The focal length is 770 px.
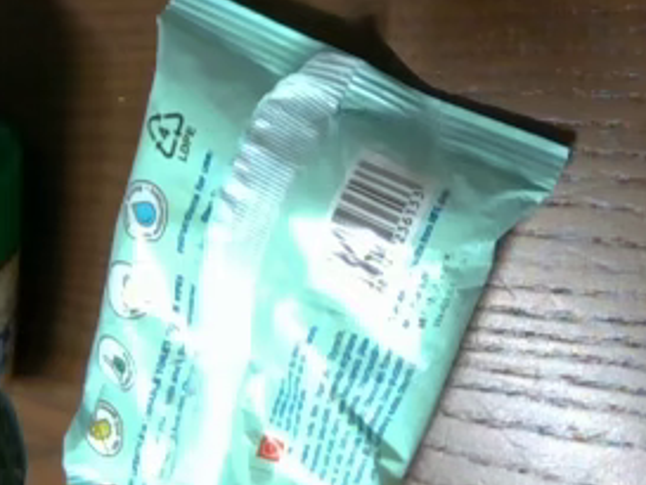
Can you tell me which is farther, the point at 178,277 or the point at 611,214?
the point at 178,277

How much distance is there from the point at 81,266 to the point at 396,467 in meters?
0.098

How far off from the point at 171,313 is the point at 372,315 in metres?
0.045

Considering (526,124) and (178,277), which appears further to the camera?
(178,277)

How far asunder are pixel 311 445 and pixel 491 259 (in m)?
0.056

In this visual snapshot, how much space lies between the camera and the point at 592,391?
151mm

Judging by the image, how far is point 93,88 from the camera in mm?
185

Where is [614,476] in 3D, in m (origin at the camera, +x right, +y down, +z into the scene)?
(0.059, 0.047, 0.155)

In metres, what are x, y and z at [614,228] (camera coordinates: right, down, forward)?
(0.054, -0.003, 0.138)

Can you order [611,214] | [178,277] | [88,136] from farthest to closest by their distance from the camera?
[88,136], [178,277], [611,214]

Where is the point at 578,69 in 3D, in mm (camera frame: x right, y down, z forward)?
(46, -31, 132)

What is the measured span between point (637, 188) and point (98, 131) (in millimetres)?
125

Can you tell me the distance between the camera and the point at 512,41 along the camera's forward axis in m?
0.136

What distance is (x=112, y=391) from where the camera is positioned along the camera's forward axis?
0.595 feet

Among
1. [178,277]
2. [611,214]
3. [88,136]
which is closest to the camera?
[611,214]

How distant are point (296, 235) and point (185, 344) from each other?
38 millimetres

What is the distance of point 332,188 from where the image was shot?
142mm

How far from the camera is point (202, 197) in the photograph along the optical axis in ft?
0.506

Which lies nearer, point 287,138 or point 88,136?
point 287,138

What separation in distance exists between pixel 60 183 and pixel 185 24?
0.065m

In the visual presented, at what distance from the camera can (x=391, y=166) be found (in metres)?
0.139

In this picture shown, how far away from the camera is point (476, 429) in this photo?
0.546 feet

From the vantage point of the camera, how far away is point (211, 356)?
0.164 metres
